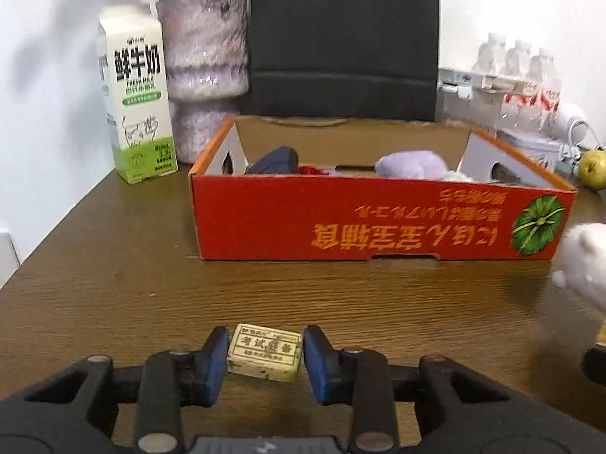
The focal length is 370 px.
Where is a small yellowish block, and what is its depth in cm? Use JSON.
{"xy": [265, 353], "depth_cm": 18.0}
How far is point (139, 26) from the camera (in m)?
0.38
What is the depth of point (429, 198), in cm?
24.8
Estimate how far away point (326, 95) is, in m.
0.46
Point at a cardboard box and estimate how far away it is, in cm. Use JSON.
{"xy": [356, 214], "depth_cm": 25.8}
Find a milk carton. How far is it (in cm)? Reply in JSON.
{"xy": [129, 35], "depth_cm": 37.0}
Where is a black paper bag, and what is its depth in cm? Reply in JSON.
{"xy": [344, 19], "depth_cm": 40.8}
